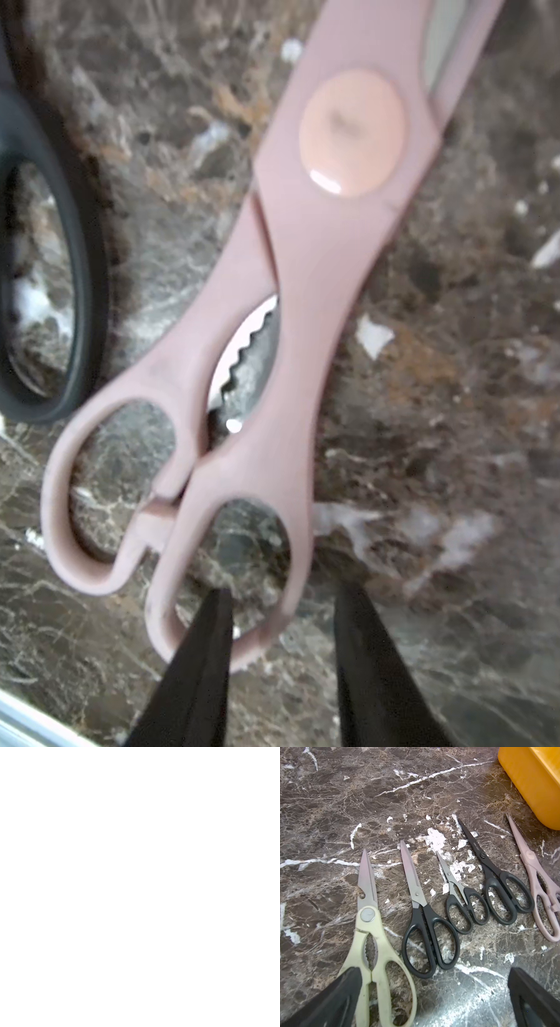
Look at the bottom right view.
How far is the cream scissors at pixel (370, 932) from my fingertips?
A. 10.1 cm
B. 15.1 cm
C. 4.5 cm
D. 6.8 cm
A. 10.1 cm

